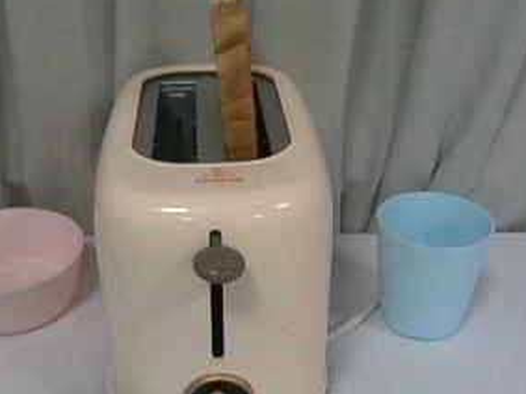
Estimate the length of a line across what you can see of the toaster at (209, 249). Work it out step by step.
True span ≈ 12.3 cm
Opposite edges: (97, 249), (329, 249)
Span in pixels = 329 - 97 = 232 px
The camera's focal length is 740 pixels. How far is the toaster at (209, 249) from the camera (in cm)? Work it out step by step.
Depth = focal length * true span / span in pixels = 740 * 12.3 / 232 = 39.2 cm
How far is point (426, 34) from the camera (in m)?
0.53
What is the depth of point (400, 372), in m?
0.49
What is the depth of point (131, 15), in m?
0.53
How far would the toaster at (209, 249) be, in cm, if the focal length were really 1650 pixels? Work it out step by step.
Depth = focal length * true span / span in pixels = 1650 * 12.3 / 232 = 87.5 cm
